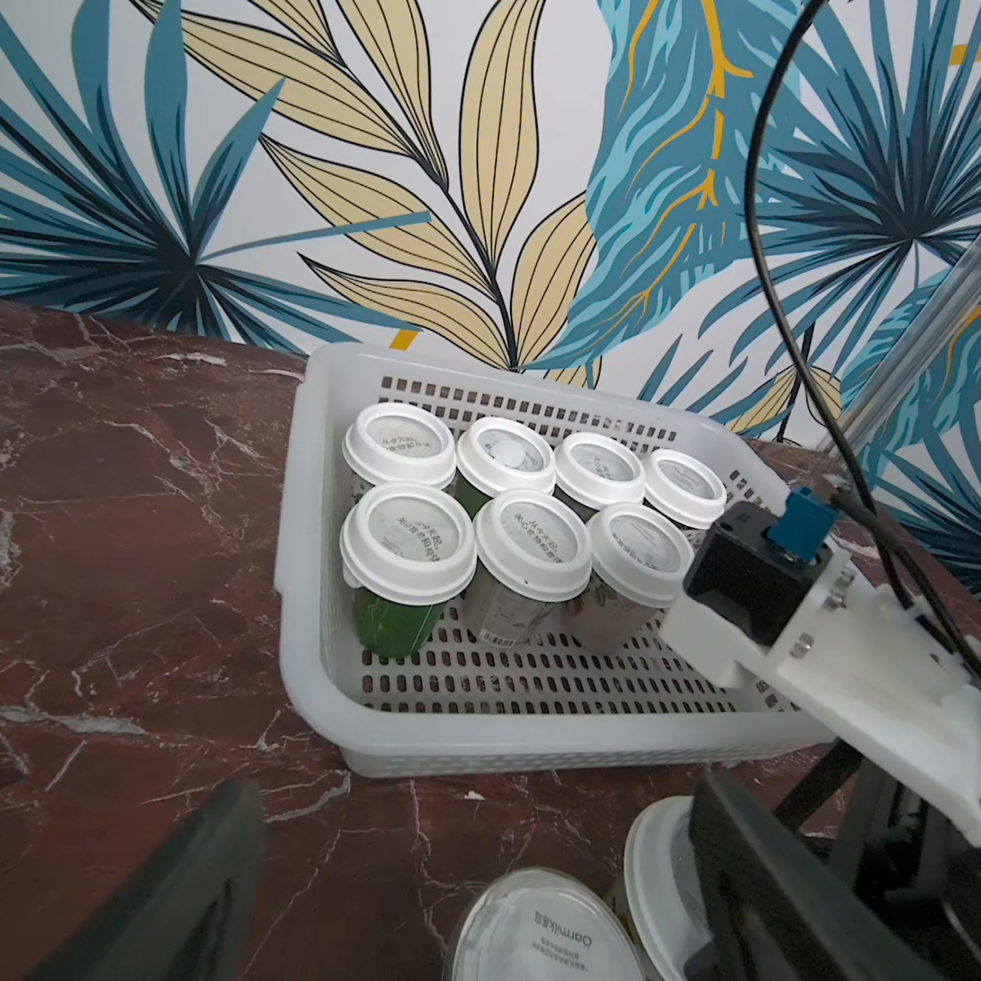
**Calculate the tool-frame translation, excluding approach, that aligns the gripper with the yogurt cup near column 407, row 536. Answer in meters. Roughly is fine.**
left: 0.04 and down: 0.07

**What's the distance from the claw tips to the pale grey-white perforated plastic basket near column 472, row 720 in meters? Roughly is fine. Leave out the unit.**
0.11

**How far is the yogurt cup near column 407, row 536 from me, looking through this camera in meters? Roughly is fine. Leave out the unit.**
0.29

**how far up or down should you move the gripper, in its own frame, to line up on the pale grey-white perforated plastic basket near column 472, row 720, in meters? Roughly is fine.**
down: 0.07

